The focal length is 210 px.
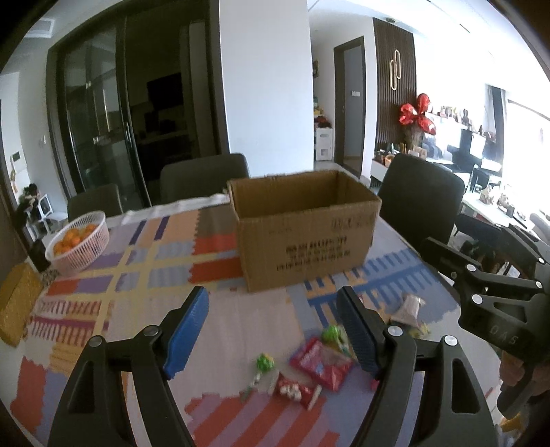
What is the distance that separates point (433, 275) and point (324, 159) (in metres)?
3.510

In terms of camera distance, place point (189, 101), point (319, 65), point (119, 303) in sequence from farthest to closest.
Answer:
point (319, 65) → point (189, 101) → point (119, 303)

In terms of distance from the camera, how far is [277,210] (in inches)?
16.88

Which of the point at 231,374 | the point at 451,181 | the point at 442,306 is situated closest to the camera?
the point at 231,374

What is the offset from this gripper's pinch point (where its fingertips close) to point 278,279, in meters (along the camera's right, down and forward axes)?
(0.010, 0.039, 0.212)

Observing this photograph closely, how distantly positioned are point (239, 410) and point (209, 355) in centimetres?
9.4

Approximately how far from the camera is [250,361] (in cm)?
25.0

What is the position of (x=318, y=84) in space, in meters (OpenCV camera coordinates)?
(0.878, -2.856, 3.225)

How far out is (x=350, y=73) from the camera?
246.0 cm

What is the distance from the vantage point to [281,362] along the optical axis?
0.246 meters

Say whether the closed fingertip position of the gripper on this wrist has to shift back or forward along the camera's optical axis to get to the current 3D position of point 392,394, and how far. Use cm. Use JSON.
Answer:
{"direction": "back", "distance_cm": 8.8}

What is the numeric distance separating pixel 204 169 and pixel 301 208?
0.509m

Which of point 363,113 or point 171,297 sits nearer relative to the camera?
point 171,297

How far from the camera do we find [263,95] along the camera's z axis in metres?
1.145

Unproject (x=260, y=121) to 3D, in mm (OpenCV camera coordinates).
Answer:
(-81, -734, 1243)

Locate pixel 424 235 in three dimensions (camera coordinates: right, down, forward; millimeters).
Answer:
(572, 7, 650)

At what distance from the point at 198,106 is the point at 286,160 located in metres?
0.767

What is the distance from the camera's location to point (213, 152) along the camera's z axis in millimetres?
1435

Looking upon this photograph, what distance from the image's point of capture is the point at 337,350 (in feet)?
0.824

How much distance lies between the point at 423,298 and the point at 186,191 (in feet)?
2.700

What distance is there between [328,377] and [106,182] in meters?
1.943

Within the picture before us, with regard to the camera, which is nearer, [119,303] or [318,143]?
[119,303]

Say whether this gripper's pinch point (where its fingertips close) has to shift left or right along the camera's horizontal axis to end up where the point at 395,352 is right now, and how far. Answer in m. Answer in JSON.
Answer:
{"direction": "right", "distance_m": 0.046}

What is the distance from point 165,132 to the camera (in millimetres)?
2407

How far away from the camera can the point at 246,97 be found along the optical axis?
3.725ft

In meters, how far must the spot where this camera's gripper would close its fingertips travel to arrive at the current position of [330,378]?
0.179

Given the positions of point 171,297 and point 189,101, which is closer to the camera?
point 171,297
